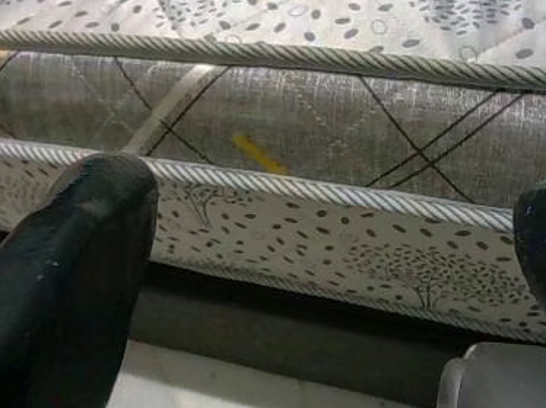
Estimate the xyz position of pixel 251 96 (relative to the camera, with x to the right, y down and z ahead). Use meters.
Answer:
(-0.011, -0.056, 0.310)

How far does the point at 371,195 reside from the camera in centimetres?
31.2

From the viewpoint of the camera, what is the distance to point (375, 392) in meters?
0.581

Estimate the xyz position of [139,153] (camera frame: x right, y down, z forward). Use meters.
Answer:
(-0.081, -0.030, 0.361)

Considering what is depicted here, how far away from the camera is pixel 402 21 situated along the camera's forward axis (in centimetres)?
30.0

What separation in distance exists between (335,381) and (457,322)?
8.43 inches

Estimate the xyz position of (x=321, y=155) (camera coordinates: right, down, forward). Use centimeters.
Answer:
(2.6, -2.6, 31.1)

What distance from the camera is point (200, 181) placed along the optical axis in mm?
350

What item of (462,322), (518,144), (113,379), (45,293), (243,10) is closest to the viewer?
(45,293)

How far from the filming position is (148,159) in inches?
14.18

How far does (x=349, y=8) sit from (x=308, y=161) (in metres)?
0.087

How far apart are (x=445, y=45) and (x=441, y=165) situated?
0.060m

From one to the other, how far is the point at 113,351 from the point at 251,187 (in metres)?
0.255

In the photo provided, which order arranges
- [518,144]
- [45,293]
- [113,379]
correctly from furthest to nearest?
[518,144] > [113,379] > [45,293]

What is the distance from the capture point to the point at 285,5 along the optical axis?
1.081 feet

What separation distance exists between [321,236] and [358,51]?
12.1cm

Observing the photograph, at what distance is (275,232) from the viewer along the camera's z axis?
14.87 inches

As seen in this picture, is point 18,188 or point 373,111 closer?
point 373,111

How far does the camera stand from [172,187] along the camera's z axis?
37.1cm

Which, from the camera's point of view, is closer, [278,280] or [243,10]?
[243,10]

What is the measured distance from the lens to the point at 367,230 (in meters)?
0.339

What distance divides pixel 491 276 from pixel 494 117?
10.9 centimetres

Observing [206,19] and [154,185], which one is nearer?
[154,185]
